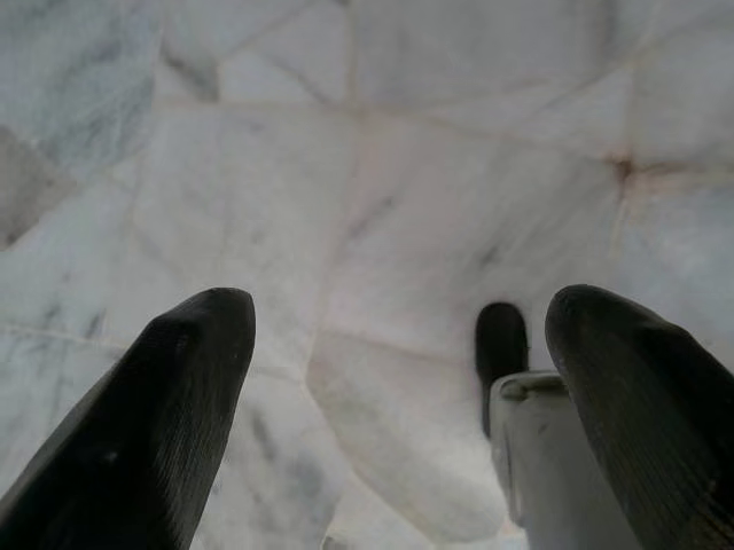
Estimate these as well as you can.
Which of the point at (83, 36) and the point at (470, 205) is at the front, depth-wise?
That would be the point at (470, 205).

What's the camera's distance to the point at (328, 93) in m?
Somewhere near 0.682 m.

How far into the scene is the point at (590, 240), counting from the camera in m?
0.635 m.

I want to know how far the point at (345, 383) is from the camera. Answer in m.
Roughly 0.677 m from the viewpoint.

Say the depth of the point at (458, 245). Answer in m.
Roughly 0.656 m from the viewpoint.

